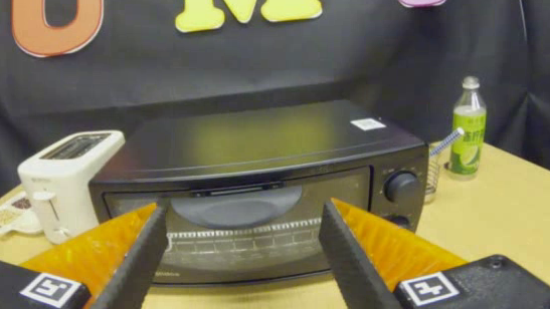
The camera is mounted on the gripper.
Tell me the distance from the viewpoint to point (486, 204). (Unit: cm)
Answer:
Point (486, 204) sits about 41.0 cm away.
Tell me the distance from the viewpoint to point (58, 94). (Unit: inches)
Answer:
Its depth is about 24.6 in.
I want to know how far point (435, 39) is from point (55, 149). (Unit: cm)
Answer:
Around 88.5 cm, point to point.
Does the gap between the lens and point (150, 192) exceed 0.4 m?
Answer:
Nope
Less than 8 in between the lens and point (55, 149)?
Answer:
Nope
